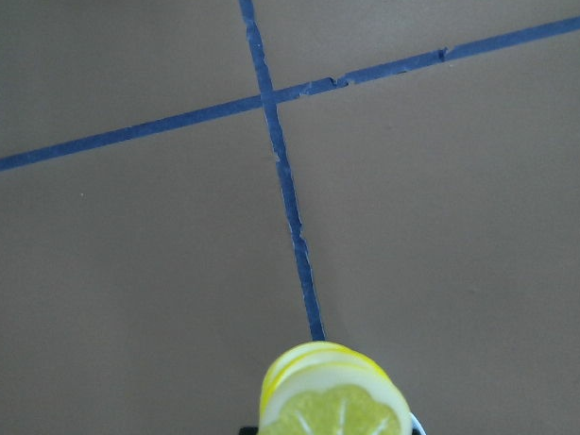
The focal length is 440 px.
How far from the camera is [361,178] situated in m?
0.308

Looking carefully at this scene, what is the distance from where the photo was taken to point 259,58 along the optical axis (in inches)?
12.74

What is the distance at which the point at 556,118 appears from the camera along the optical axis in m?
0.298

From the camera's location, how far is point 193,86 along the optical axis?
1.071ft

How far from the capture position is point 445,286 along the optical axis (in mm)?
295

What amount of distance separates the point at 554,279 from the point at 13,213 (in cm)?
38.9

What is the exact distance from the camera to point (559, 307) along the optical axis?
0.941 ft

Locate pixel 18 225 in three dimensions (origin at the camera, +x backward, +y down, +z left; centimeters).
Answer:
(-33.0, 0.6, 20.5)

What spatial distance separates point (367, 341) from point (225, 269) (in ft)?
0.362

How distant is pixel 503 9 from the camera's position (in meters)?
0.309

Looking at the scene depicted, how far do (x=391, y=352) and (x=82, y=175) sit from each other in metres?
0.258

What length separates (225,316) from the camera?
308 millimetres

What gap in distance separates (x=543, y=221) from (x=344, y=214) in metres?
0.133

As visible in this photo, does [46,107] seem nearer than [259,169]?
No

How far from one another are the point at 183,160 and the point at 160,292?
0.097 metres

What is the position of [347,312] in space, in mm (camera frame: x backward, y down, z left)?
(-300, 65, -39)

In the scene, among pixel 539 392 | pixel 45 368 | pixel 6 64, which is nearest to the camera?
pixel 539 392

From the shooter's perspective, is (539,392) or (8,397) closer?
(539,392)

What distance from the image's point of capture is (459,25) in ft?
1.022

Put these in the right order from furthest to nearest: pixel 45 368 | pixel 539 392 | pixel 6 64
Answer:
pixel 6 64 → pixel 45 368 → pixel 539 392

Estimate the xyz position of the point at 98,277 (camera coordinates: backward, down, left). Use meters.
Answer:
(-0.320, 0.044, 0.140)

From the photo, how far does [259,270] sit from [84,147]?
0.534 feet

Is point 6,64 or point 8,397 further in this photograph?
point 6,64
